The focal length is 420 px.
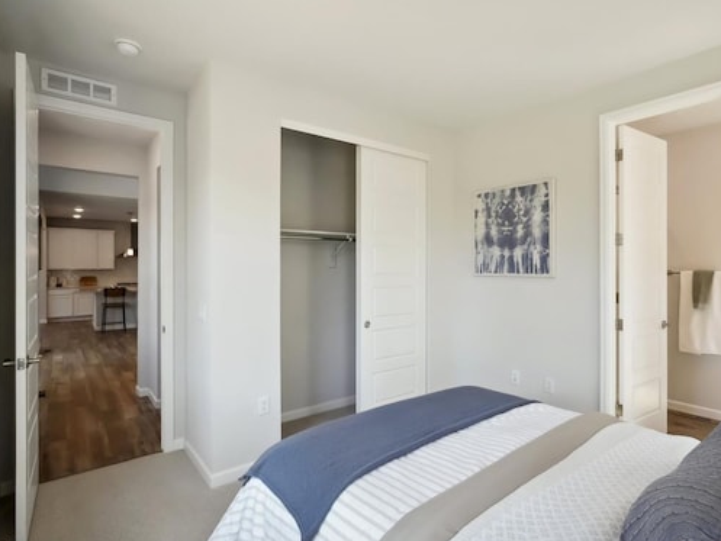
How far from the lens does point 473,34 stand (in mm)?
2228

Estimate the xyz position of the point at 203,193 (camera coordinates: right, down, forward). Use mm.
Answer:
(-978, -488, 2731)

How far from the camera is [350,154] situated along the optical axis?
405 cm

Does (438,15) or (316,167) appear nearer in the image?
(438,15)

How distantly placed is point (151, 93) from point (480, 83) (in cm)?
230

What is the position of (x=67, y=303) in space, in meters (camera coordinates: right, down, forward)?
(-6.83, 0.76, 10.44)

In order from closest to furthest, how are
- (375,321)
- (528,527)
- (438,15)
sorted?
(528,527) < (438,15) < (375,321)

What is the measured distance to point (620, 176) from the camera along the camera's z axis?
2781 millimetres

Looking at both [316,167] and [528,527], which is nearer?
[528,527]

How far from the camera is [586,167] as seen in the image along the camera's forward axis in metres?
2.92

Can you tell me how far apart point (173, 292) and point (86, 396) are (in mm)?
2193

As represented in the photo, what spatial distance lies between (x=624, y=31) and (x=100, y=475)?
4024mm

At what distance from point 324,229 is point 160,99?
5.36 ft

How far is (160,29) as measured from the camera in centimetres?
230

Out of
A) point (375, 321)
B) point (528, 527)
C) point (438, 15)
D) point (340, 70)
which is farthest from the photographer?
point (375, 321)

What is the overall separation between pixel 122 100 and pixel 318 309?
7.15 ft

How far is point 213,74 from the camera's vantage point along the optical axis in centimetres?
261

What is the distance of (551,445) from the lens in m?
1.55

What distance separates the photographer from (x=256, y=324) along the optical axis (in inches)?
109

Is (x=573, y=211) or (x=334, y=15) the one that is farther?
(x=573, y=211)

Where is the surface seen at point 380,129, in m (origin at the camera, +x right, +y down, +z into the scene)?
(0.17, -1.14, 3.38)

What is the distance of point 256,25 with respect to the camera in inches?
87.8

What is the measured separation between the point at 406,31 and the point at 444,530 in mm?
2250
